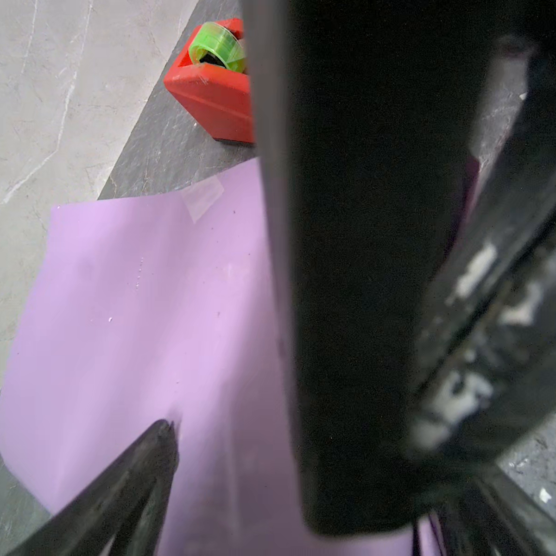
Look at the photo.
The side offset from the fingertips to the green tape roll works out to 58 mm left.
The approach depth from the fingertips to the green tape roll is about 199 mm.
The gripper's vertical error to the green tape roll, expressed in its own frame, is 121 mm up.
